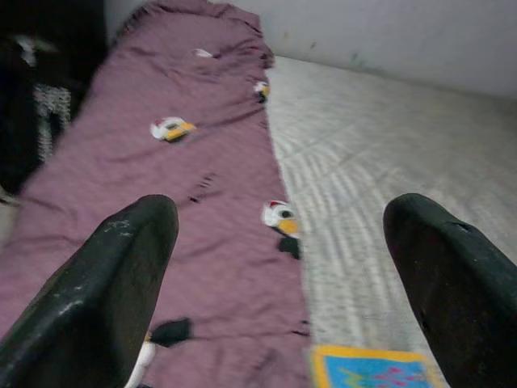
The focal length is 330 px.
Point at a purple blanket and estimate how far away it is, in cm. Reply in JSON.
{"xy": [192, 62], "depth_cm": 92.9}
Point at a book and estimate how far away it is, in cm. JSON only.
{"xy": [340, 367], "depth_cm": 39.2}
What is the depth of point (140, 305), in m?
0.07
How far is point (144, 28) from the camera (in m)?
0.99
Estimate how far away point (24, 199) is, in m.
0.52
